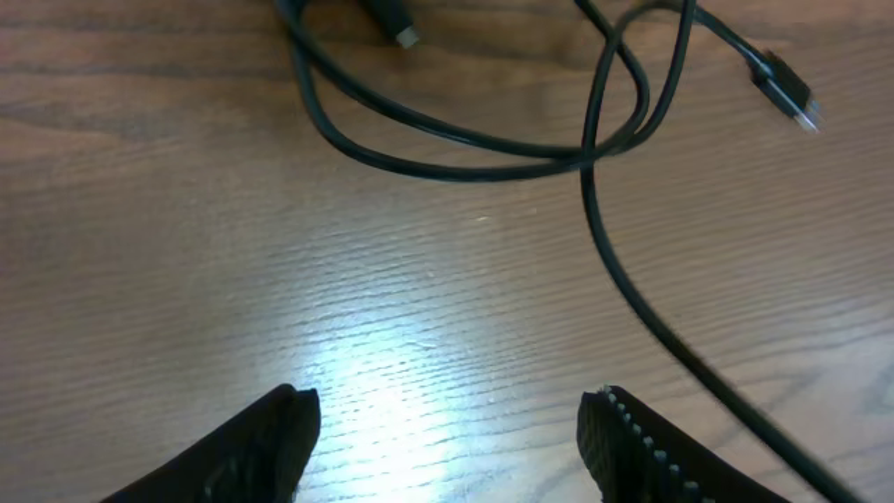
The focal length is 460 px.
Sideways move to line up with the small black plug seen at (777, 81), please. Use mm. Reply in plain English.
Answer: I need to move sideways to line up with the small black plug seen at (777, 81), and the move is 153 millimeters to the right.
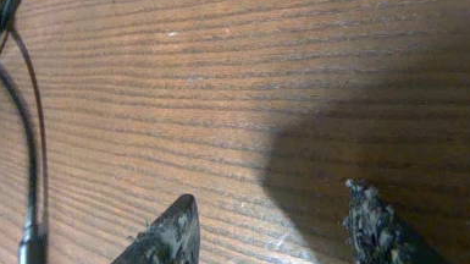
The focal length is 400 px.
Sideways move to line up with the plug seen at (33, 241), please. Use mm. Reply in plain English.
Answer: I need to move sideways to line up with the plug seen at (33, 241), and the move is 112 millimeters to the left.
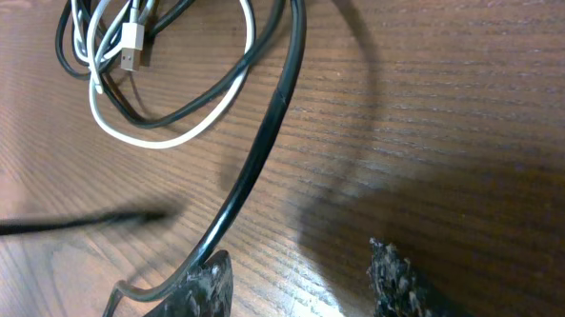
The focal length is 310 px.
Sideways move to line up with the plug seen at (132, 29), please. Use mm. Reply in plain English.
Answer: I need to move sideways to line up with the plug seen at (132, 29), and the move is 93 millimeters to the left.
